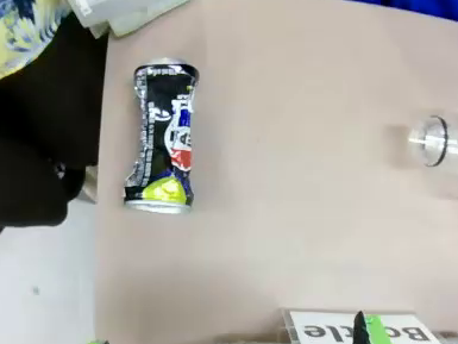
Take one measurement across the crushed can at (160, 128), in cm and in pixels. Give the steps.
Actual span ~ 10.9 cm
Edges: (158, 212), (163, 63)
Apparent span = sqrt((163 - 158)**2 + (212 - 63)**2) = 149 px
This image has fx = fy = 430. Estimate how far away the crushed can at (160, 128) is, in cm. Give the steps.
Depth = focal length * actual span / apparent span = 430 * 10.9 / 149 = 31.5 cm
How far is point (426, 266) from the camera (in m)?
0.345
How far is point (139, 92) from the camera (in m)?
0.304
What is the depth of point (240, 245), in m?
0.344
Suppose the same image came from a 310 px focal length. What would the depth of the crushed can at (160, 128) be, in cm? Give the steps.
Depth = focal length * actual span / apparent span = 310 * 10.9 / 149 = 22.7 cm
